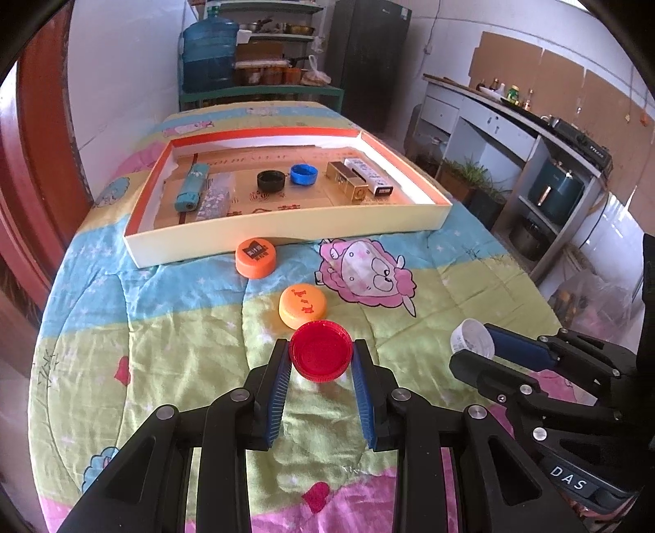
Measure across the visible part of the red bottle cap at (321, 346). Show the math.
Actual size ~ 3.1 cm
Edge pixels: (321, 320), (321, 382)
Size in the image = 382 - 320 = 62 px
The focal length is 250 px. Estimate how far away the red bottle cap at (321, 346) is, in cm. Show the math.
Depth = focal length * actual size / size in the image = 250 * 3.1 / 62 = 12.5 cm
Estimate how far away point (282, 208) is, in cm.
23.4
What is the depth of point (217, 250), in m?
0.18
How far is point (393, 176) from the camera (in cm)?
31.4
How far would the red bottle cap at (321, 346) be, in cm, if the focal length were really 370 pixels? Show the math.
Depth = focal length * actual size / size in the image = 370 * 3.1 / 62 = 18.5 cm
